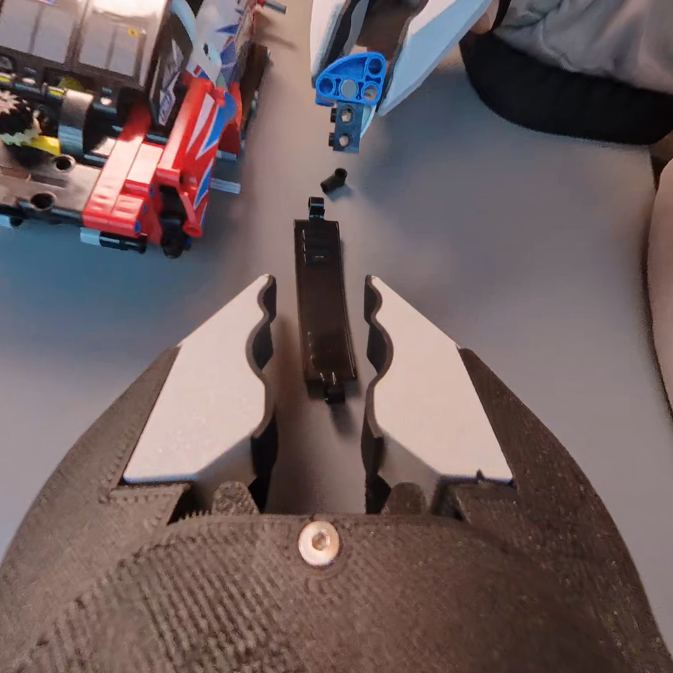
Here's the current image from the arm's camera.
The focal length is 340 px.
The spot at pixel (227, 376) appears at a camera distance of 8.4cm.
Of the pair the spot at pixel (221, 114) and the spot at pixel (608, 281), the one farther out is the spot at pixel (608, 281).
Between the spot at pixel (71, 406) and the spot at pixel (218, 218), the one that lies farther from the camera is the spot at pixel (218, 218).
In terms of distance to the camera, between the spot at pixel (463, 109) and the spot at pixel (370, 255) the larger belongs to the spot at pixel (463, 109).
